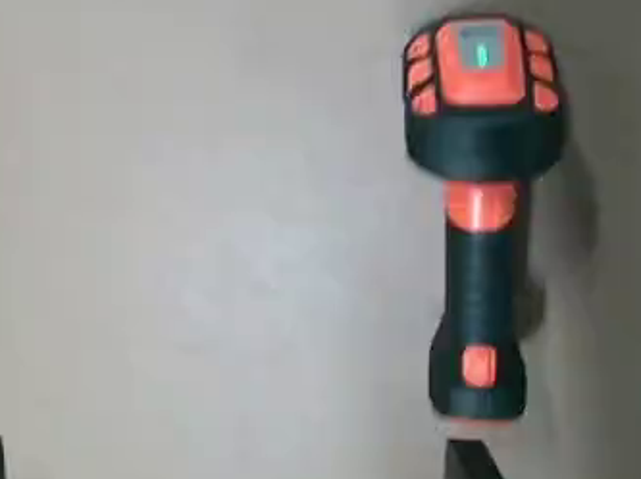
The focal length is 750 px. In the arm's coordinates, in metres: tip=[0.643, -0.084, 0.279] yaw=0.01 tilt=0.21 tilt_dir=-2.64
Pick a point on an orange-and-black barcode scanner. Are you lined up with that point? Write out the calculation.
Orange-and-black barcode scanner: at (482, 81)
Spot straight below the gripper: (355, 187)
Error right in the image: about 0.060 m
Error up in the image: about 0.064 m
Image right, in the arm's axes = (cos(yaw), sin(yaw)) = (cos(0.01), sin(0.01)) = (1.000, 0.010)
Image up, in the arm's axes = (-sin(yaw), cos(yaw)) = (-0.010, 1.000)
Move = error right * image right + error up * image up = 0.060 * (1.000, 0.010) + 0.064 * (-0.010, 1.000) = (0.059, 0.065) m
New position = tip + move = (0.643, -0.084) + (0.059, 0.065) = (0.702, -0.019) m
Length of the move = sqrt(0.059^2 + 0.065^2) = 0.088 m
Lined up (within 0.02 m)? 0.088 >= 0.02, so no
